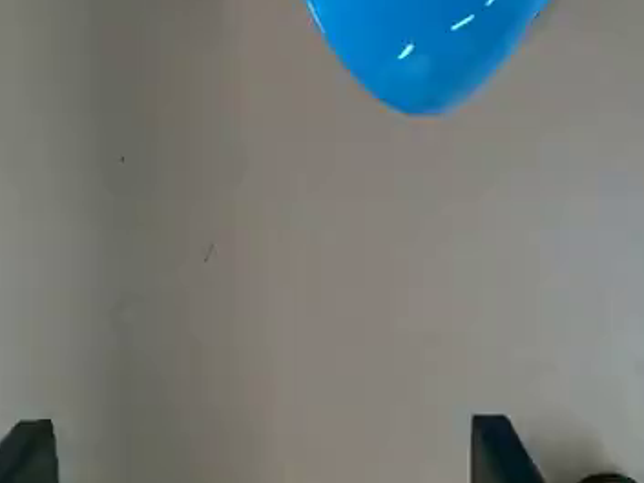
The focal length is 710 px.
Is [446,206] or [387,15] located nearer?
[387,15]

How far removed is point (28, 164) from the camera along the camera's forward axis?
0.55 meters

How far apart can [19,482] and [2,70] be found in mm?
485

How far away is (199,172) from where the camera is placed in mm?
546

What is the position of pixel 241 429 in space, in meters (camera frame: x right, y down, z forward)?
(-0.064, 0.148, 0.576)

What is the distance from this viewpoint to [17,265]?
1.826ft

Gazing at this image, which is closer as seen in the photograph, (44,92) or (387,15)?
(387,15)

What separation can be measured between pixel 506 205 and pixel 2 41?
41.2 centimetres

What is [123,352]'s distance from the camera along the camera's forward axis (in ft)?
1.86

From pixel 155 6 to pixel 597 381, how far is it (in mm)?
453

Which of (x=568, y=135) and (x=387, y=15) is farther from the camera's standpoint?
(x=568, y=135)

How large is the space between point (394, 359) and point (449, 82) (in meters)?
0.35

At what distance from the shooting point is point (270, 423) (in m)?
0.58

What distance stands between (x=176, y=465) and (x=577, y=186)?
386 mm

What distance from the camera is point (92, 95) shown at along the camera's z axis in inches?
21.15

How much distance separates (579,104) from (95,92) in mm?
374

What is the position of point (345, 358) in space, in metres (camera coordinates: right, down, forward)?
(0.018, 0.091, 0.568)

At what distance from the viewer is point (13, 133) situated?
1.776 ft

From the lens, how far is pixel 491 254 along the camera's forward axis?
556mm

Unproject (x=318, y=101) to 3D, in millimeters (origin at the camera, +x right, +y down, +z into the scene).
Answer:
(-3, -109, 539)

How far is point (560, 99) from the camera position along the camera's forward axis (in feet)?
1.77
